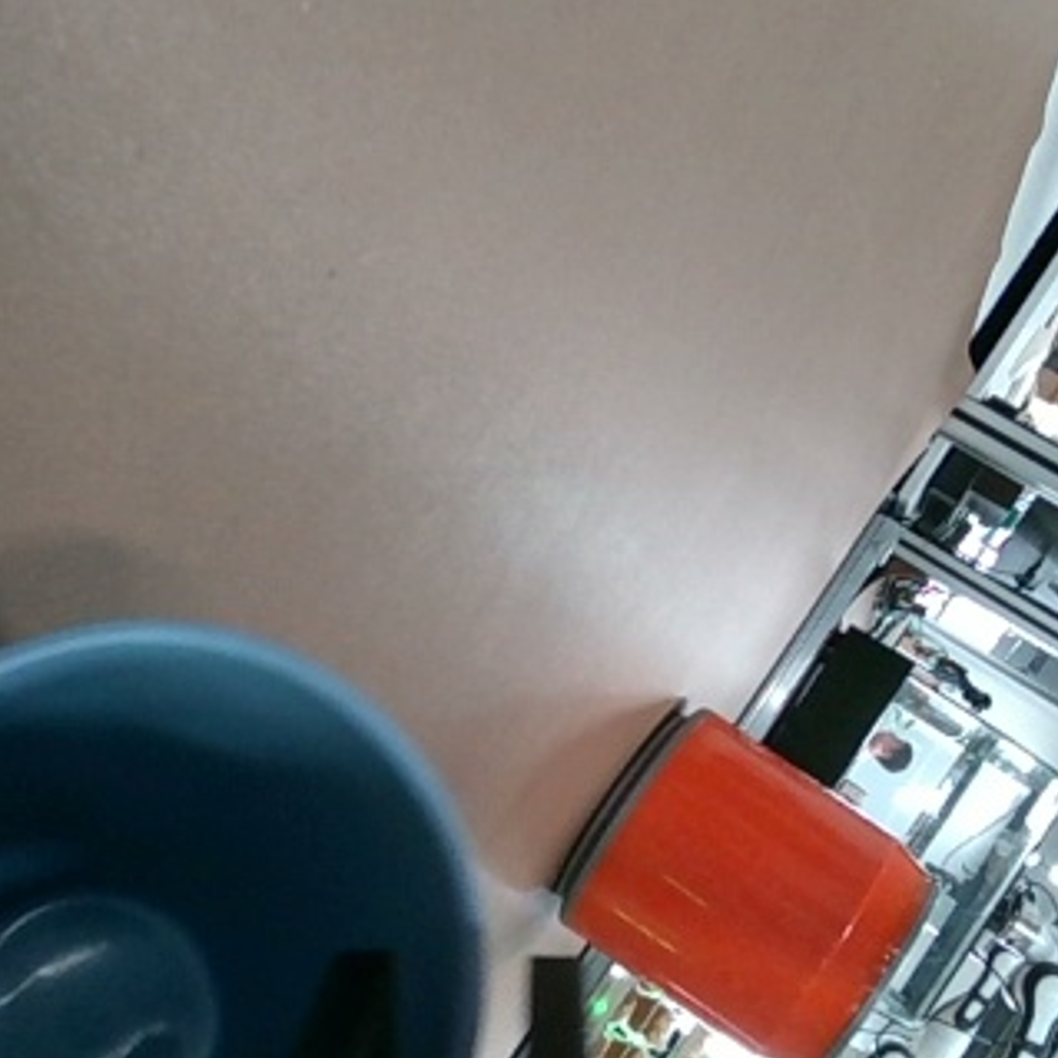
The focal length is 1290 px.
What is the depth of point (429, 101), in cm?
19.9
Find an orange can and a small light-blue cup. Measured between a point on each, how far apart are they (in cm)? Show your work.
Orange can: at (718, 877), depth ≈ 82.6 cm
Small light-blue cup: at (71, 897), depth ≈ 19.6 cm
Difference in the image plane ≈ 23.0 cm
Depth difference = 82.6 − 19.6 = 63.0 cm
Total distance = √(difference in the image plane² + depth difference²) = √(23.0² + 63.0²) = 67.1 cm
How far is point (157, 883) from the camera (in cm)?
19.8
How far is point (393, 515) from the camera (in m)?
0.278
